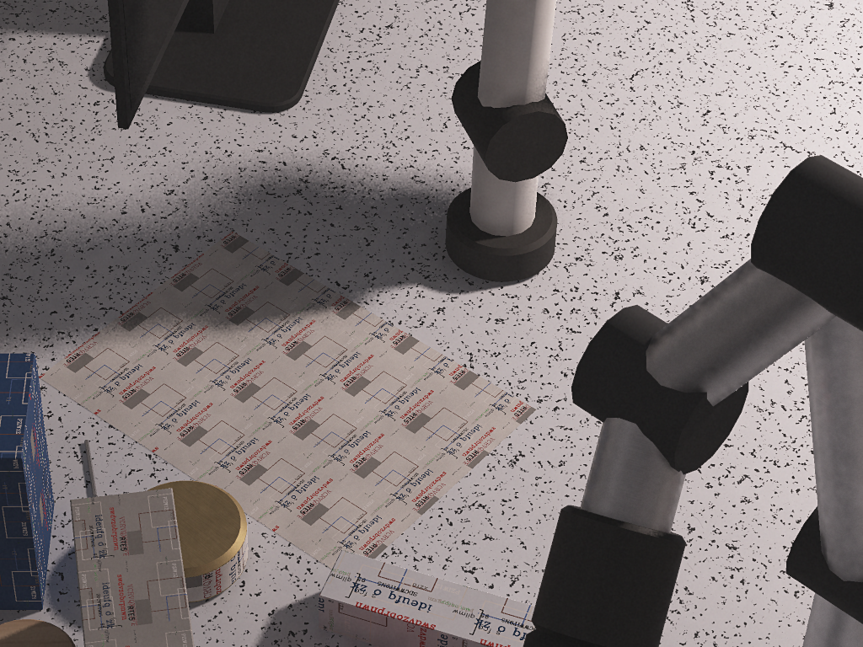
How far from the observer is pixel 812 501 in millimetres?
1625

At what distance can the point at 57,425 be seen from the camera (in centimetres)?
165.5

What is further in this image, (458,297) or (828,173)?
(458,297)

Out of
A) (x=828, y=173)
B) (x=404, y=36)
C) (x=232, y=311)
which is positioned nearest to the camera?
(x=828, y=173)

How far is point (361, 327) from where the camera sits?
173.6 centimetres

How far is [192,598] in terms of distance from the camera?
1536 millimetres

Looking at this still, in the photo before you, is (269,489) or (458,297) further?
(458,297)

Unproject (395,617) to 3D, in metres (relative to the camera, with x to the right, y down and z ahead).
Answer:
(-0.023, 0.190, 1.496)

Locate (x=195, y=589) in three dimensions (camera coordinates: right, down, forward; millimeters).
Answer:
(-156, 176, 1530)

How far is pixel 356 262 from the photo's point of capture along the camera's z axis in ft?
5.87

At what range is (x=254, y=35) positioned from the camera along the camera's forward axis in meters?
1.97

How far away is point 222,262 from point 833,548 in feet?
2.07

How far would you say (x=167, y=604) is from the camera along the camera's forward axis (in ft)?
4.18

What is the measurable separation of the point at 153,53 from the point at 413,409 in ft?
1.11

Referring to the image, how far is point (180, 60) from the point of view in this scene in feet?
6.38

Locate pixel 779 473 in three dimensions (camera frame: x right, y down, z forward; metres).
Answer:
(0.247, 0.106, 1.644)

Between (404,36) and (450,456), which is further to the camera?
(404,36)

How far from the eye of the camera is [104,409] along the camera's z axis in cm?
166.8

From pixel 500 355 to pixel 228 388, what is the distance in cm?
20.3

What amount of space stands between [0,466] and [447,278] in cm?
46.0

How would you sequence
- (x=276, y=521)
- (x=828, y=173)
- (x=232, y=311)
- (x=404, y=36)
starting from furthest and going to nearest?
(x=404, y=36), (x=232, y=311), (x=276, y=521), (x=828, y=173)

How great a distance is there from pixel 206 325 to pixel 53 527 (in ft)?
0.72

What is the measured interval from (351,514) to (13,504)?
0.832ft
